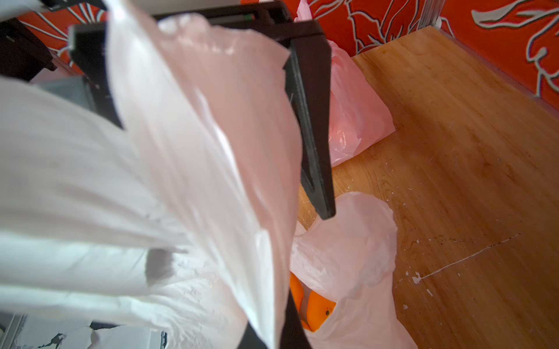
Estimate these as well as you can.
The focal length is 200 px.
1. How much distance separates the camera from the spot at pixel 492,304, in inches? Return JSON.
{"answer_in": 11.1}
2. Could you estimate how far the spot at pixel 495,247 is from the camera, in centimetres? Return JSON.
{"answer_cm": 30.9}
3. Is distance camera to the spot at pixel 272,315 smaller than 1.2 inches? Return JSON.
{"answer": false}
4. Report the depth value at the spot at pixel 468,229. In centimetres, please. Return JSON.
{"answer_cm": 32.9}
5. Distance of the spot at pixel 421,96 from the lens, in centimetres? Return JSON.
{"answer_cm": 47.6}
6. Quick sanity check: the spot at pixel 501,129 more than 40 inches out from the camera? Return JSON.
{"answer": false}
